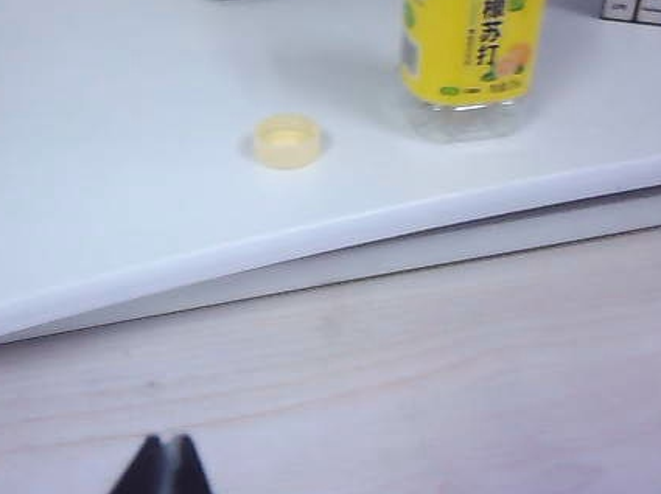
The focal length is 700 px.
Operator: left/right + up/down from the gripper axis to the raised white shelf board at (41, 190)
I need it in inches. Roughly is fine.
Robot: Left 3 in and down 4 in
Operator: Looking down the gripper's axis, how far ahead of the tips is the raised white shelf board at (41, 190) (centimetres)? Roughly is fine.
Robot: 23 cm
